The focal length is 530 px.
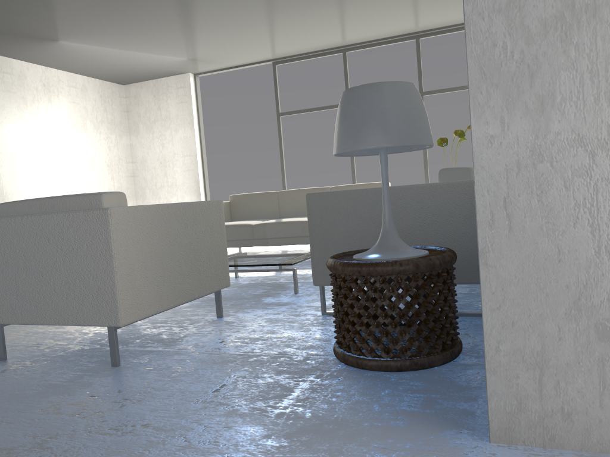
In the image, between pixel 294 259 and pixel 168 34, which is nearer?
pixel 294 259

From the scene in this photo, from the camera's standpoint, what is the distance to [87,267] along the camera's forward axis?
1.96m

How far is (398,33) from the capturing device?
6.55 metres

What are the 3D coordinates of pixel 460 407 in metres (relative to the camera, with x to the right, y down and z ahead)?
(0.40, 0.46, 1.37)

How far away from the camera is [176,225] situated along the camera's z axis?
2.26m

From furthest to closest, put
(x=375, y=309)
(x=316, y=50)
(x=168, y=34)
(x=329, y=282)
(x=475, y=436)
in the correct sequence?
(x=316, y=50) → (x=168, y=34) → (x=329, y=282) → (x=375, y=309) → (x=475, y=436)

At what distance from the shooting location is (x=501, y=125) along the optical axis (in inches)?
43.5

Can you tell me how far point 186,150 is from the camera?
25.6ft

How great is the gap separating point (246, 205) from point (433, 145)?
3.87 metres

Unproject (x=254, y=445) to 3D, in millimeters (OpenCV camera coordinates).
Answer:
(-120, 514, 1247)

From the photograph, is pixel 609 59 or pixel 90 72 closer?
pixel 609 59

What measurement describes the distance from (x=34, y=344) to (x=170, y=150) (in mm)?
5797

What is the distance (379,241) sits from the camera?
184 centimetres

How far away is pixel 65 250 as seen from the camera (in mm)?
1991

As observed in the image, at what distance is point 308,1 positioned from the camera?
5.24 m

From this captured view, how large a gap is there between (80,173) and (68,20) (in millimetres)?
2492

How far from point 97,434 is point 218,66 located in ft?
22.2

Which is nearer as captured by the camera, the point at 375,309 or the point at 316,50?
the point at 375,309

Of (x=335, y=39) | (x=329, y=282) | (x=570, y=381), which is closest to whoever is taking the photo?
(x=570, y=381)

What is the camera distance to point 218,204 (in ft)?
8.49

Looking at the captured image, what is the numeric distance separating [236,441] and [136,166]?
7452 millimetres

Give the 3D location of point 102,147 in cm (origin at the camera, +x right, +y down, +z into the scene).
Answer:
(-293, -118, 764)

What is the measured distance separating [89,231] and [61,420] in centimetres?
70
